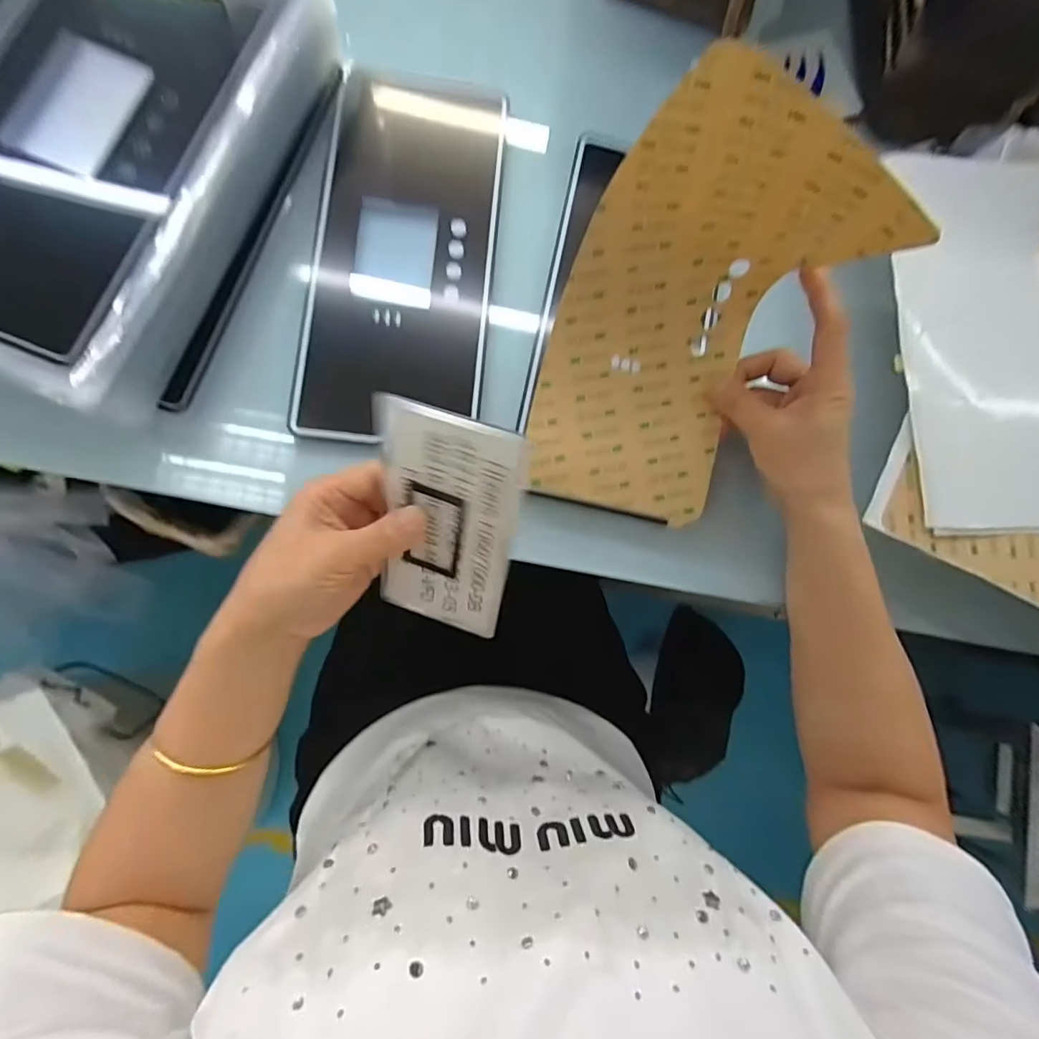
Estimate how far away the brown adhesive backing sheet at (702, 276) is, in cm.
28.4
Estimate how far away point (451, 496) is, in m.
0.295
